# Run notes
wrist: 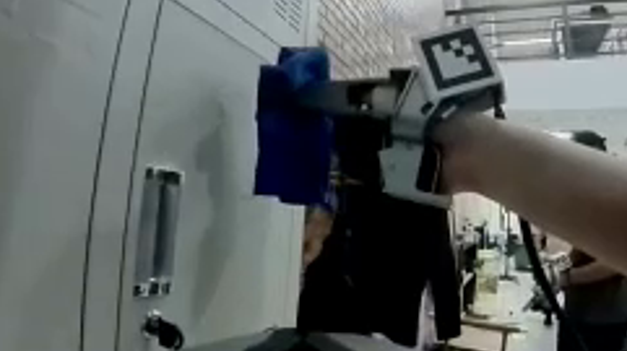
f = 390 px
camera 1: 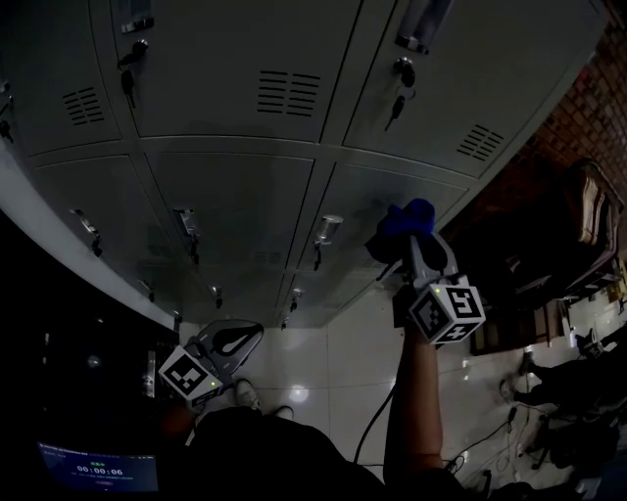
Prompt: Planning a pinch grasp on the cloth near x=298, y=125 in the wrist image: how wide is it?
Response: 72 millimetres

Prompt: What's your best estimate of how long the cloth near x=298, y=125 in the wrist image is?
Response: 155 millimetres

